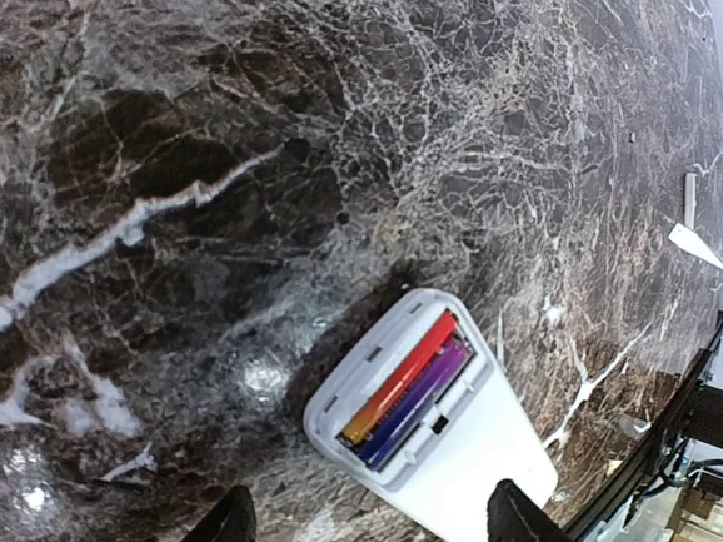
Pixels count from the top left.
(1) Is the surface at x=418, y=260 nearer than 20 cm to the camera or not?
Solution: Yes.
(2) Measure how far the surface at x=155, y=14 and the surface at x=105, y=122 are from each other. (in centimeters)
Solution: About 2.6 cm.
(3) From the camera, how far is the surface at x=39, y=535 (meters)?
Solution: About 0.071 m.
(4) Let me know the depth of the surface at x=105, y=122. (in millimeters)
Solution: About 73 mm.
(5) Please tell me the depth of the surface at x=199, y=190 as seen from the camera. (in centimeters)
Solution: About 8.6 cm.
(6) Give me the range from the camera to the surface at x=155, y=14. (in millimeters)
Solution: About 73 mm.
